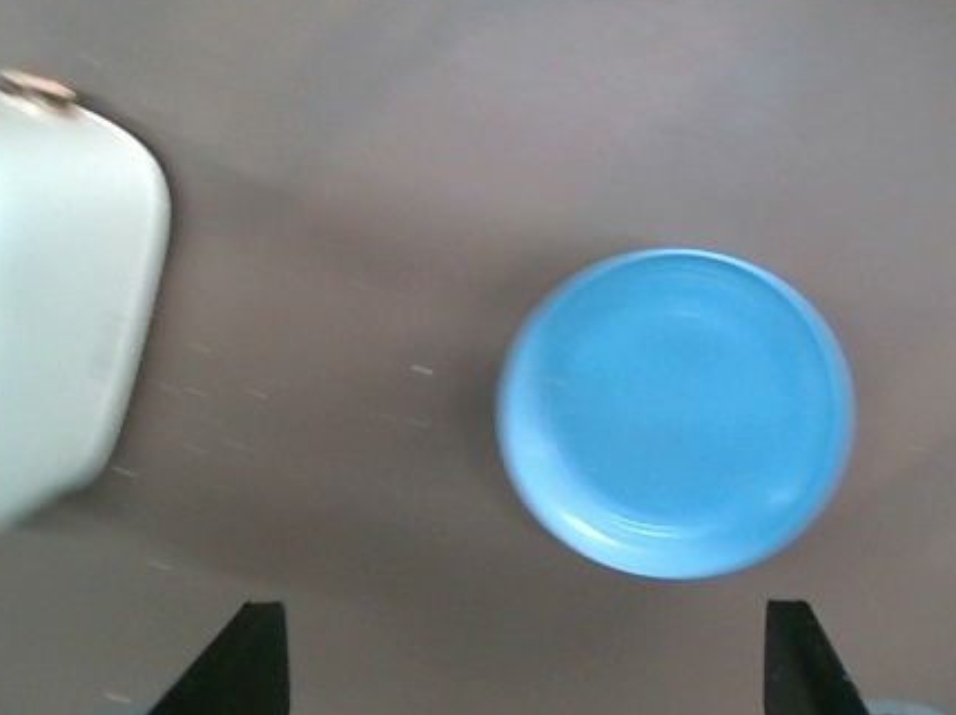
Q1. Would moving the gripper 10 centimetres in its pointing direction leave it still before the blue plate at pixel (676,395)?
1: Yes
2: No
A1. 1

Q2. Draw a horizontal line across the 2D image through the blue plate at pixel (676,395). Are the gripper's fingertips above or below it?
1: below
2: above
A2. 1

